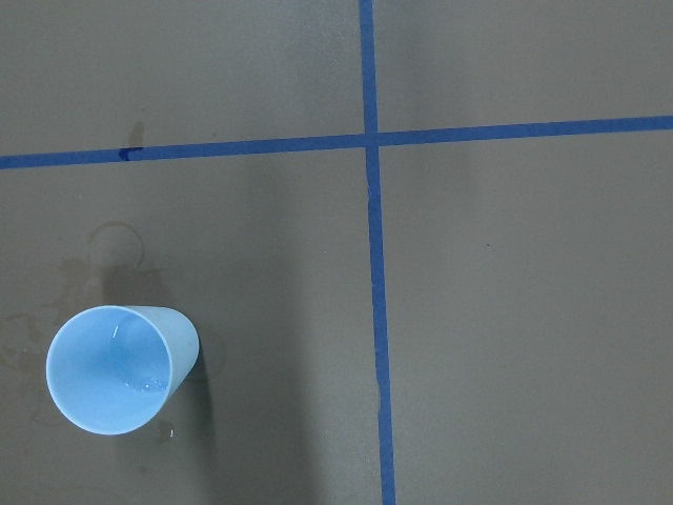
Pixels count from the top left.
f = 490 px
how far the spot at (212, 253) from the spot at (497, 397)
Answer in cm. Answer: Looks like 23.9 centimeters.
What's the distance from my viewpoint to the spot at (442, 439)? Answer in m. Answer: About 0.363 meters.
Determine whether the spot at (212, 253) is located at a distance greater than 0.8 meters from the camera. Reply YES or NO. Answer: NO.
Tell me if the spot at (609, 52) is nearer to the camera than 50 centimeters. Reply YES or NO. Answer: YES.
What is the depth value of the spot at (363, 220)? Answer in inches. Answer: The depth is 14.3 inches.
